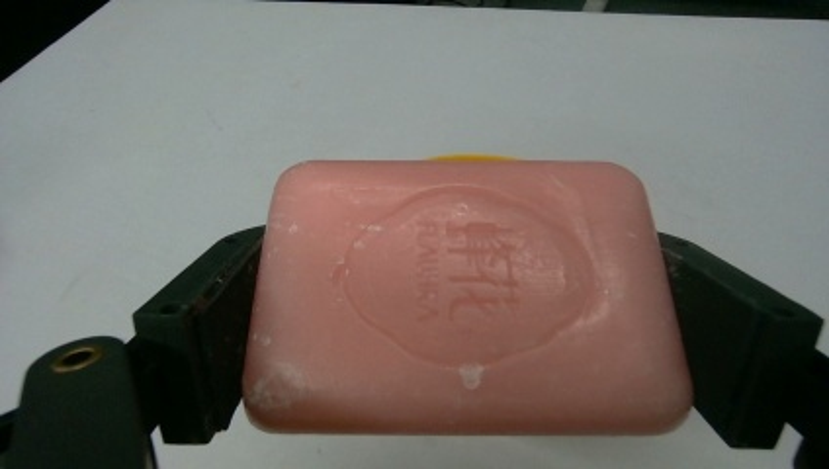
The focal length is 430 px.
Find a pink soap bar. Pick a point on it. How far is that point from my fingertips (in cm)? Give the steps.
Where the fingertips would meet: pixel (447, 267), depth: about 11.2 cm
Pink soap bar: pixel (464, 307), depth: about 7.5 cm
Forward = object depth - fingertip depth = 7.5 - 11.2 = -3.7 cm
Right of the fingertips: about 0.0 cm
Down from the fingertips: about 0.4 cm
Total distance = sqrt(forward^2 + right^2 + down^2) = sqrt((-3.7)^2 + 0.0^2 + 0.4^2) = 3.7 cm
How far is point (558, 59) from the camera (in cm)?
30.5
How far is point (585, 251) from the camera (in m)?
0.08
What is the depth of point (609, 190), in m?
0.09
